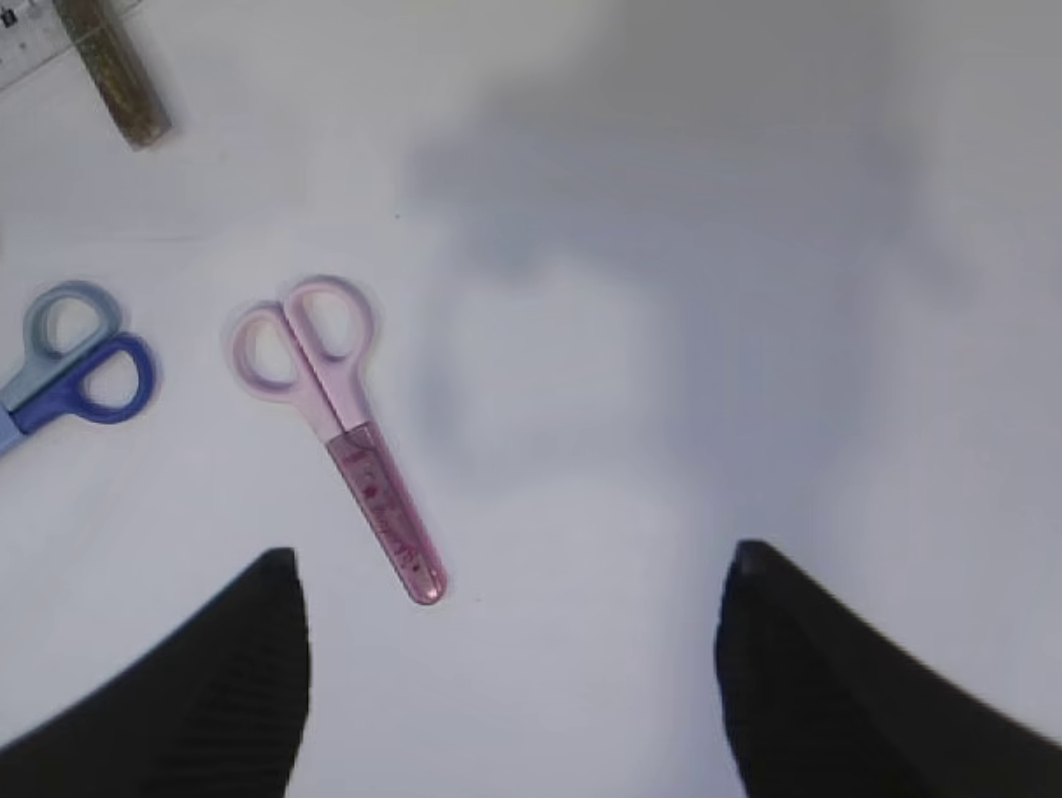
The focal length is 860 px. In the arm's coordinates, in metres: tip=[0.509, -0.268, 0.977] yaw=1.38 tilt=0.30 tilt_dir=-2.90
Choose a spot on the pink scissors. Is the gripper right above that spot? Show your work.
Pink scissors: pixel (340, 441)
Where the gripper would land: (567, 378)
Gap right in the picture ≈ -0.081 m
Gap up in the picture ≈ -0.023 m
Picture right, in the arm's axes = (cos(yaw), sin(yaw)) = (cos(1.38), sin(1.38)) = (0.190, 0.982)
Picture up, in the arm's axes = (-sin(yaw), cos(yaw)) = (-0.982, 0.190)
Move = gap right × picture right + gap up × picture up = -0.081 × (0.190, 0.982) + (-0.023) × (-0.982, 0.190) = (0.007, -0.084) m
Target = tip + move = (0.509, -0.268) + (0.007, -0.084) = (0.516, -0.352) m
Length of the move = √(0.007² + (-0.084)²) = 0.084 m
Lined up (within 0.02 m)? 0.084 ≥ 0.02, so no
